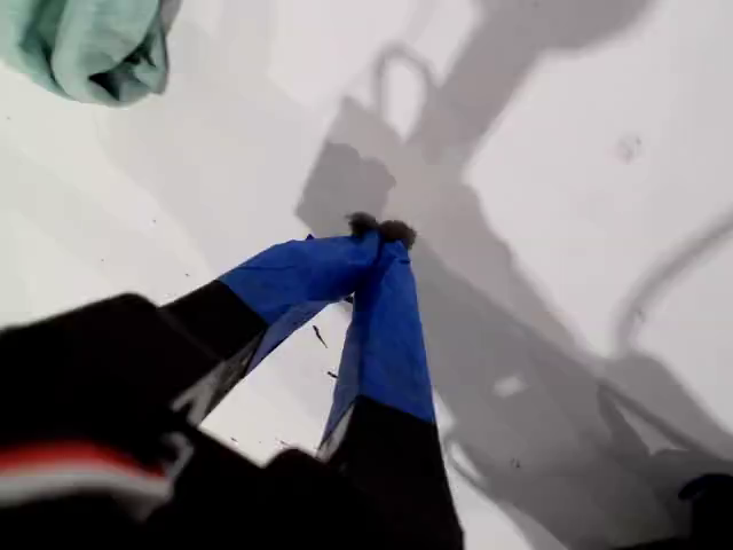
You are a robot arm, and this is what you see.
Looking through the camera, pixel 574,126 is about 0.15 metres away.
The camera is separated from pixel 586,92 by 0.15 metres.
The camera sees pixel 541,136 at a depth of 0.16 metres.
Pixel 566,280 and pixel 422,218 are 0.05 metres apart.
